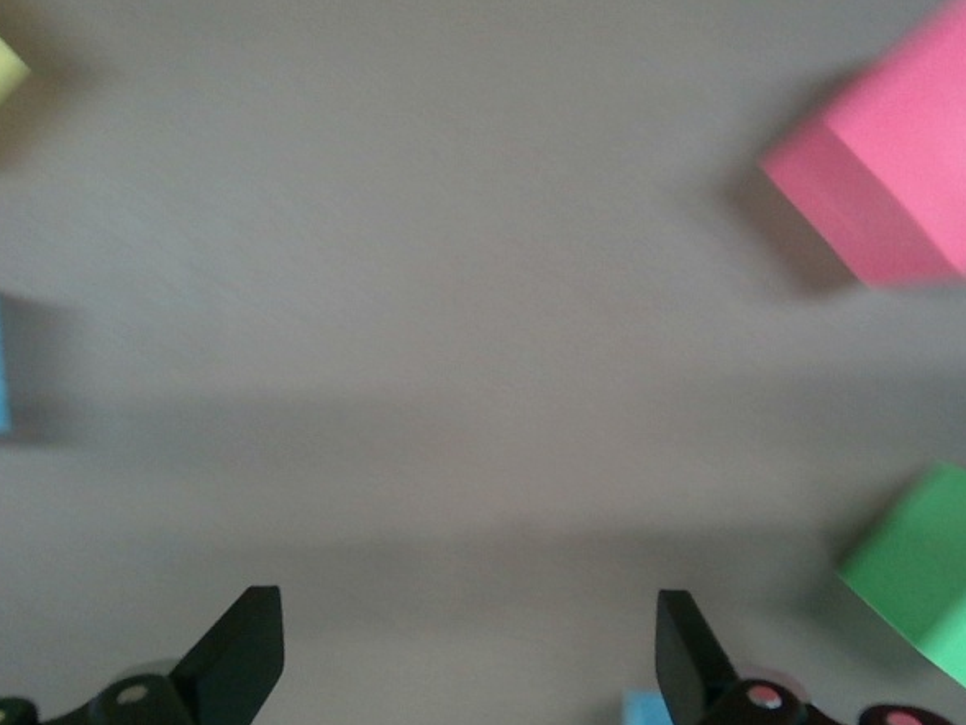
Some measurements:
how far left-right is the pink block relative to the hand
Answer: 12.9 centimeters right
Quick one: depth of the pink block?
Answer: Roughly 18.7 centimeters
